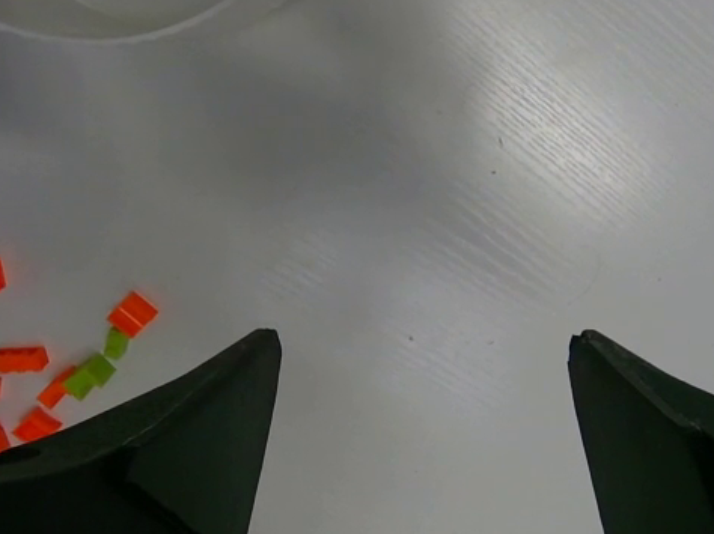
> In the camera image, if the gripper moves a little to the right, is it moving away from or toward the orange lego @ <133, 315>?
Away from
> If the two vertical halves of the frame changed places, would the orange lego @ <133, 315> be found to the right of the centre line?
Yes
